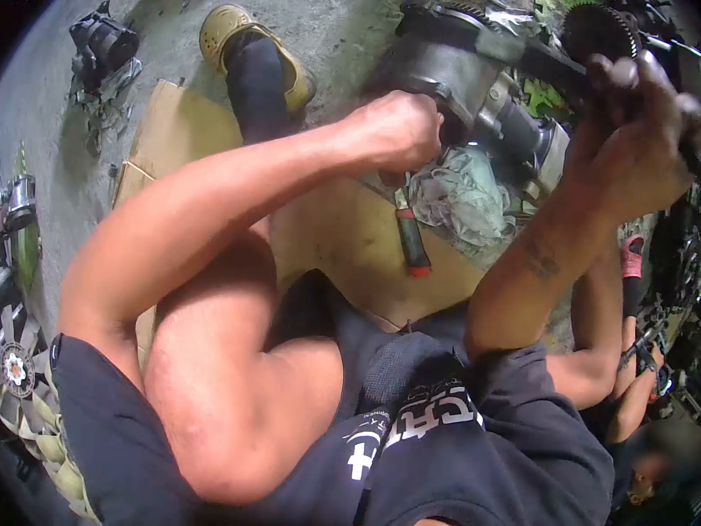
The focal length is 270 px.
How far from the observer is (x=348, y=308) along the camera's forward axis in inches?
17.65

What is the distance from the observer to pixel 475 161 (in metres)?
0.39

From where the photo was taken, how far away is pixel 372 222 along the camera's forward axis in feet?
1.53

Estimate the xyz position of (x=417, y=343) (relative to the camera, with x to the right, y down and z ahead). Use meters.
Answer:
(0.104, 0.127, 0.401)

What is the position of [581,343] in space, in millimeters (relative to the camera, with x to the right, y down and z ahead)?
(425, 147, 345)

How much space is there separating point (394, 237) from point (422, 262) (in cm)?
6.7

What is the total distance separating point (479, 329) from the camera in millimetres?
257

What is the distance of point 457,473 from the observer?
14.1 centimetres

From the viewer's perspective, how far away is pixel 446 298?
1.658 feet

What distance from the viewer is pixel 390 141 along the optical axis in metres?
0.19

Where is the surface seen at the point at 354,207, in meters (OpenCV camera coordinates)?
(0.007, -0.096, 0.462)

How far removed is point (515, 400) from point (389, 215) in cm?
35.2

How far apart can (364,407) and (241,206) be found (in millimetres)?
279

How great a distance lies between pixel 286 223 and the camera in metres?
0.46

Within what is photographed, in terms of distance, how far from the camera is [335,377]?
294mm
